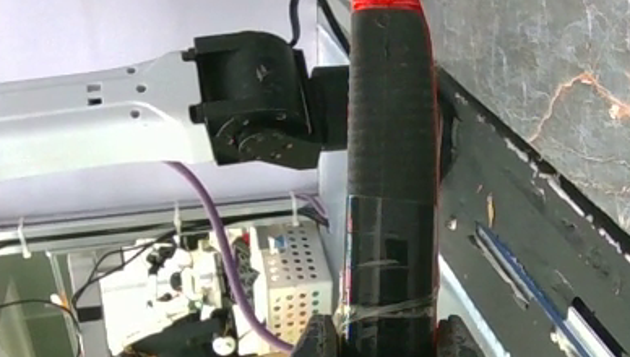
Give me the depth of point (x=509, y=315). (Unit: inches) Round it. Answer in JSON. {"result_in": 15}
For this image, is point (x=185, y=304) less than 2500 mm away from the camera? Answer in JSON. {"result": true}
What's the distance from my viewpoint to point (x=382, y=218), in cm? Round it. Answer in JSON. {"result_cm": 12}
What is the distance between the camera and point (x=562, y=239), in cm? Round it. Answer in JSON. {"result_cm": 32}
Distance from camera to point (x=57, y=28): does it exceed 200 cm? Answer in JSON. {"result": false}
